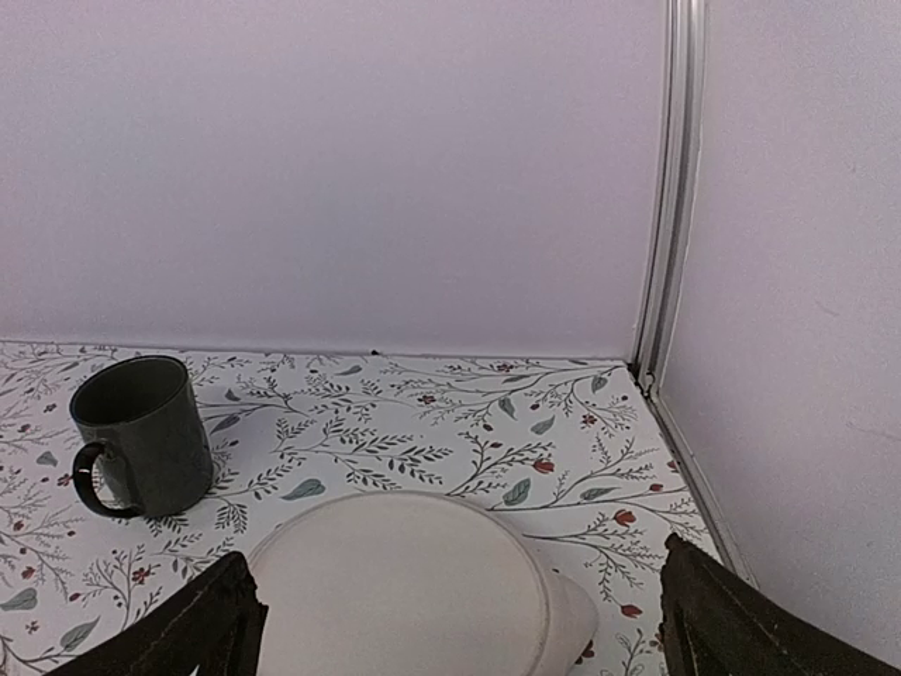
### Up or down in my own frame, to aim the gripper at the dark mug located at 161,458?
down

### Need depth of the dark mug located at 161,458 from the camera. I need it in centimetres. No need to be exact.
26 cm

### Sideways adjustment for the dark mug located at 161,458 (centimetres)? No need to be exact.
left 18 cm

